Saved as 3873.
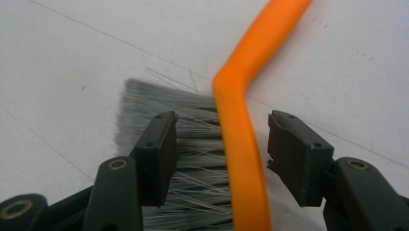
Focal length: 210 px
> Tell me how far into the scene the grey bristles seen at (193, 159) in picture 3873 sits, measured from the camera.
0.104 m
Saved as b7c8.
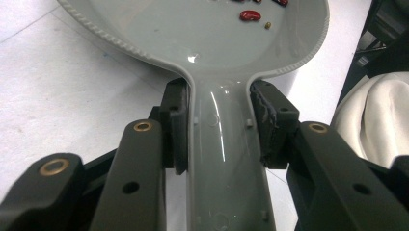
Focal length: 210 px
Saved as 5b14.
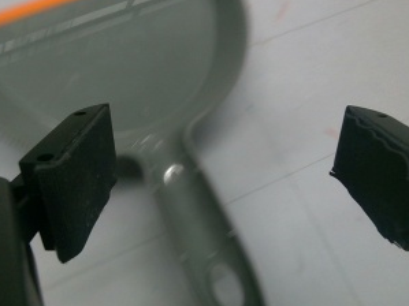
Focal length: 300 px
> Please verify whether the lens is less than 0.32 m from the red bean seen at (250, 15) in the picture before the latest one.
yep
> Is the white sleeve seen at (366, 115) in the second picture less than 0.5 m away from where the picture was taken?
yep
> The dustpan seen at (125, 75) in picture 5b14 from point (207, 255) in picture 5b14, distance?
0.119 m
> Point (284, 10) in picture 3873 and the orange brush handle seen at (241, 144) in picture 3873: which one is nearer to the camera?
the orange brush handle seen at (241, 144) in picture 3873
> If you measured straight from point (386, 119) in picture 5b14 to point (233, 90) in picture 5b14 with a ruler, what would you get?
0.108 m
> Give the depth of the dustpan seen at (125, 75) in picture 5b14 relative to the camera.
0.187 m
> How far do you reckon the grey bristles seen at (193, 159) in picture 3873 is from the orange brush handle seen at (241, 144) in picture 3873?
0.026 m
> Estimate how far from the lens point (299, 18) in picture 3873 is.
0.140 m
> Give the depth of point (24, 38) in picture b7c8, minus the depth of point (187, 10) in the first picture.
-0.048 m
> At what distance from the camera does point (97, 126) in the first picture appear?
0.140 m
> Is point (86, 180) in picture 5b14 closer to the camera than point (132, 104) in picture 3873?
yep
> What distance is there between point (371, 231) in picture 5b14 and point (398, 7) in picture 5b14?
0.160 m
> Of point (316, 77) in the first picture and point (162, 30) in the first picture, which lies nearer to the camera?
point (316, 77) in the first picture
